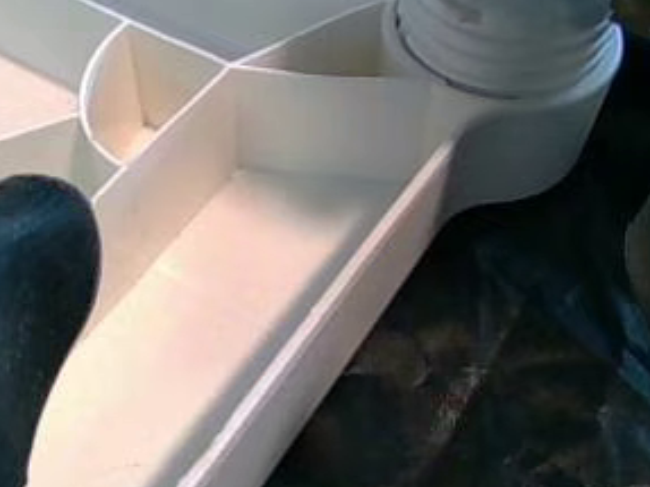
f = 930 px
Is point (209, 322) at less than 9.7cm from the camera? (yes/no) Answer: no
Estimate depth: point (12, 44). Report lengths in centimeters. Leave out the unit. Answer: 20.4
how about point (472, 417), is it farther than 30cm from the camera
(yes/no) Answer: no
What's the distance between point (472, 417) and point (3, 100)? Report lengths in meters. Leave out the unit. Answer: 0.121
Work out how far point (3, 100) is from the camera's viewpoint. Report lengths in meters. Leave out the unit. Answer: 0.198
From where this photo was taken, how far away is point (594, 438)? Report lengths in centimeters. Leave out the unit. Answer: 15.4
